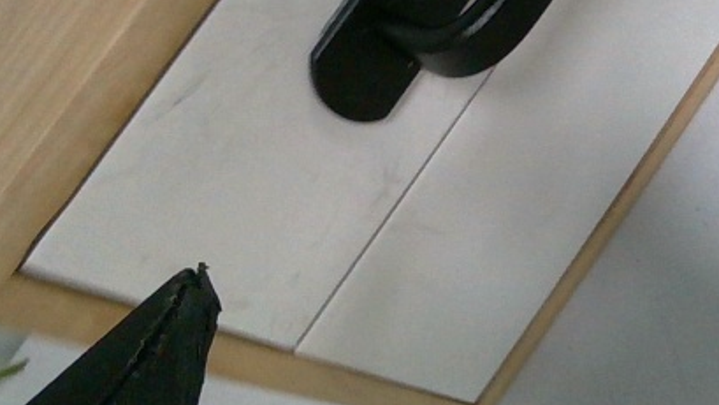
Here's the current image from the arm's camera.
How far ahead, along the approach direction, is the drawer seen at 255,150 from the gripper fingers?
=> 0.054 m
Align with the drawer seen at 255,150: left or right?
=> left
